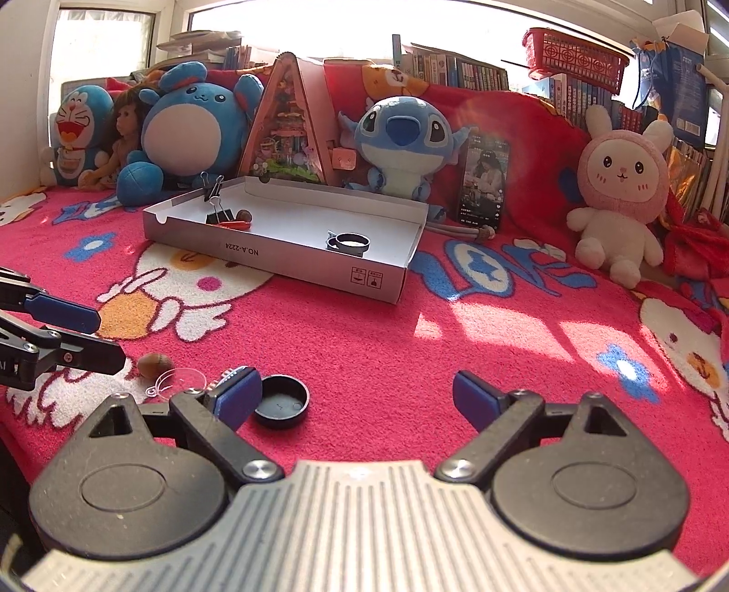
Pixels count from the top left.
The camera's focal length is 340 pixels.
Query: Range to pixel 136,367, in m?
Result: That's 0.181 m.
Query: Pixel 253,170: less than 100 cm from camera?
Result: yes
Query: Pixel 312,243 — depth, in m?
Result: Maybe 0.372 m.
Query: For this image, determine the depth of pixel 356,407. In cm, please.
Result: 18.8 cm.
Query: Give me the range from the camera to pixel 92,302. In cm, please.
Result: Somewhere near 22.8 cm.
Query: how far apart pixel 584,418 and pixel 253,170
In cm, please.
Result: Somewhere around 56.6 cm.
